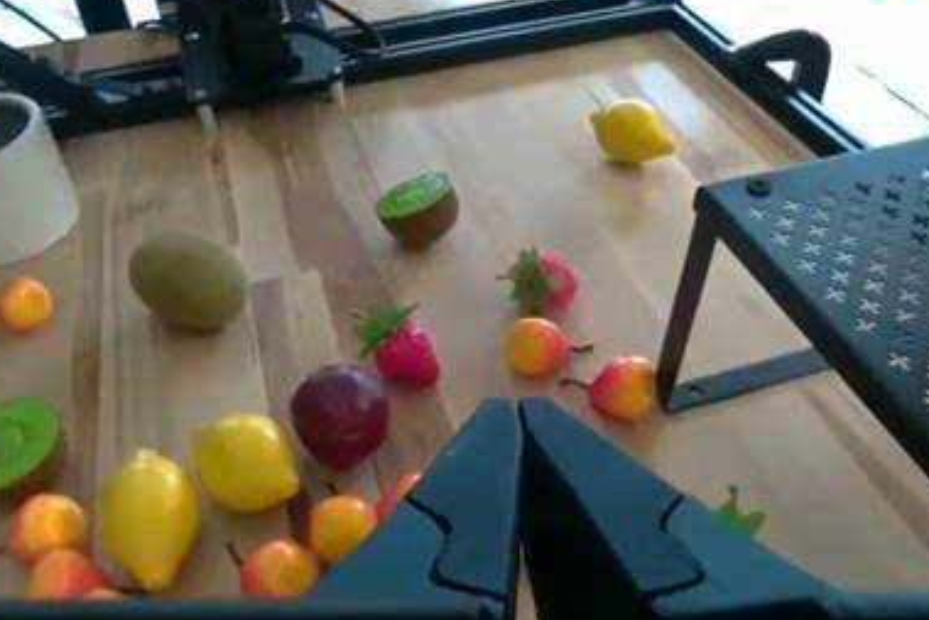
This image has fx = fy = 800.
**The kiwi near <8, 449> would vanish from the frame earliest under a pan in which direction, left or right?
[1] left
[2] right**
2

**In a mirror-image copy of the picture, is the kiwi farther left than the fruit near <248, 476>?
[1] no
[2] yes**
1

